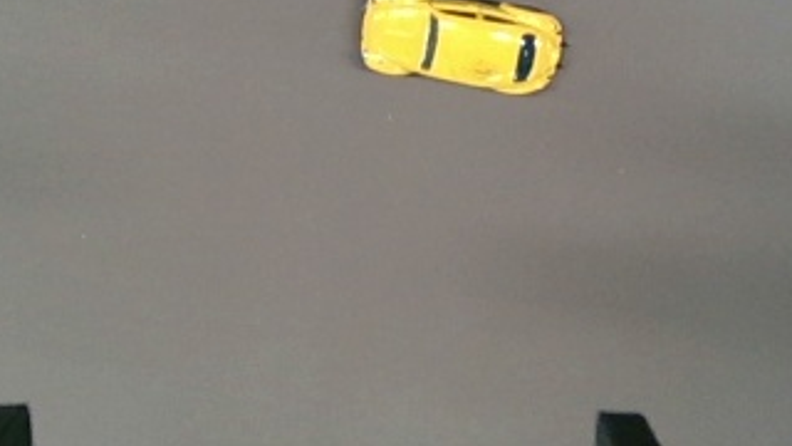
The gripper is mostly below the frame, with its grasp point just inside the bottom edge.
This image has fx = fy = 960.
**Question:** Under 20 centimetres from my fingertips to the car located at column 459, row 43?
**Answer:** No.

